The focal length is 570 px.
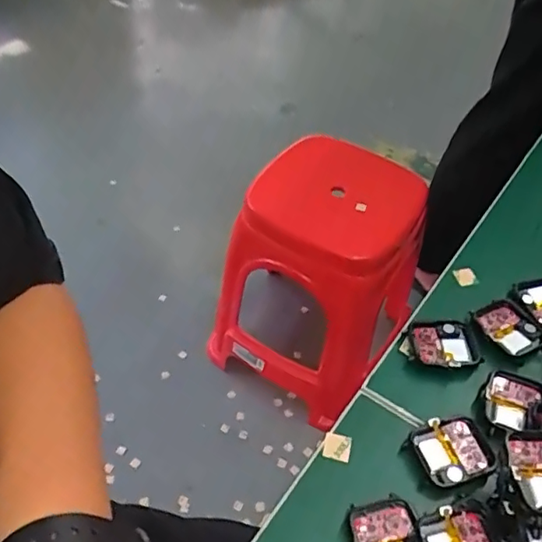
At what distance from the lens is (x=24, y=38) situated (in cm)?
221.1

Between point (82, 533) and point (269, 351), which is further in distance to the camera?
point (269, 351)

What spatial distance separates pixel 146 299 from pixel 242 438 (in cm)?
98.9

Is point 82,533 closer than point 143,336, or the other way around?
point 82,533

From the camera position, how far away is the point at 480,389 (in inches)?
14.04

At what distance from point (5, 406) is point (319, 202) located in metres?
0.770

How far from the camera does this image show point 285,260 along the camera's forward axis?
36.20 inches

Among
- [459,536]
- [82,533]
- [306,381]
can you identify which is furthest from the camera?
[306,381]

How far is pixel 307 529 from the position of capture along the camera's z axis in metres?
0.305

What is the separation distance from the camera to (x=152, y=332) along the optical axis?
1352 millimetres

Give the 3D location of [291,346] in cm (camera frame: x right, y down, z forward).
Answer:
(5.0, 18.3, 139.0)

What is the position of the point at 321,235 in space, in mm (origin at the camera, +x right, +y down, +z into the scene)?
(95, -67, 1076)

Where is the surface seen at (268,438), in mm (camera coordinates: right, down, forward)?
(-5, 322, 1100)

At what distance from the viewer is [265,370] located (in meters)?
1.070

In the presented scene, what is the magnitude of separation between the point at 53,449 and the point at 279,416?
2.789ft

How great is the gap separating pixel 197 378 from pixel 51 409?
2.899 ft

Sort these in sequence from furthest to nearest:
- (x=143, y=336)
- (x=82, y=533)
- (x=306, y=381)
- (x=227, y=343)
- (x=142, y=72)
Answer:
(x=142, y=72) > (x=143, y=336) > (x=227, y=343) > (x=306, y=381) > (x=82, y=533)

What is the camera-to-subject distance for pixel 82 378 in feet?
1.133

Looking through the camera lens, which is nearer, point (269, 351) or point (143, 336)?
point (269, 351)

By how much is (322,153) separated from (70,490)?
2.578 ft

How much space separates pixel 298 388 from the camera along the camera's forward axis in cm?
105.0

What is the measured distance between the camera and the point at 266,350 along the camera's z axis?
1.070 metres

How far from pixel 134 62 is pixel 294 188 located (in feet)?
5.015
